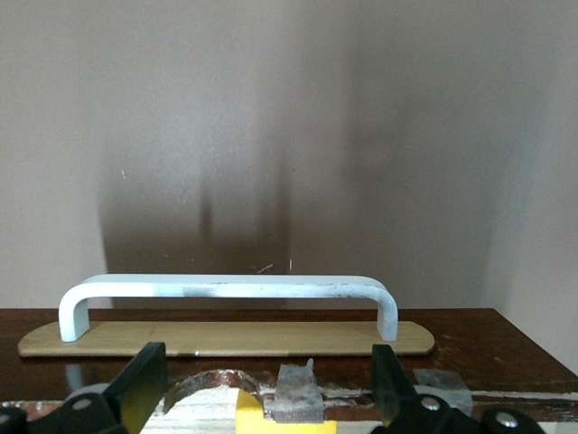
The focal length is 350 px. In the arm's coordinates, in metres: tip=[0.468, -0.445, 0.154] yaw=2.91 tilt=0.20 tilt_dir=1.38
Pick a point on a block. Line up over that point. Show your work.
Block: at (249, 414)
Where the gripper would land: (278, 238)
Offset right in the picture ≈ -0.008 m
Offset up in the picture ≈ -0.021 m
Picture right, in the arm's axes = (cos(yaw), sin(yaw)) = (cos(2.91), sin(2.91)) = (-0.973, 0.230)
Picture up, in the arm's axes = (-sin(yaw), cos(yaw)) = (-0.230, -0.973)
Move = offset right * picture right + offset up * picture up = -0.008 * (-0.973, 0.230) + (-0.021) * (-0.230, -0.973) = (0.013, 0.019) m
New position = tip + move = (0.468, -0.445) + (0.013, 0.019) = (0.481, -0.426) m
Distance to move = sqrt(0.013^2 + 0.019^2) = 0.023 m
Lined up before the move (within 0.02 m)? 0.023 >= 0.02, so no
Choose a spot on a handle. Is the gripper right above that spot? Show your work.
Handle: at (225, 287)
Where the gripper would land: (278, 238)
Offset right in the picture ≈ -0.025 m
Offset up in the picture ≈ 0.018 m (measured parallel to the ground, though from here the point appears below the landing spot)
Picture right, in the arm's axes = (cos(yaw), sin(yaw)) = (cos(2.91), sin(2.91)) = (-0.973, 0.230)
Picture up, in the arm's axes = (-sin(yaw), cos(yaw)) = (-0.230, -0.973)
Move = offset right * picture right + offset up * picture up = -0.025 * (-0.973, 0.230) + 0.018 * (-0.230, -0.973) = (0.020, -0.023) m
New position = tip + move = (0.468, -0.445) + (0.020, -0.023) = (0.488, -0.468) m
Distance to move = sqrt(0.020^2 + (-0.023)^2) = 0.030 m
Lined up (within 0.02 m)? 0.030 >= 0.02, so no
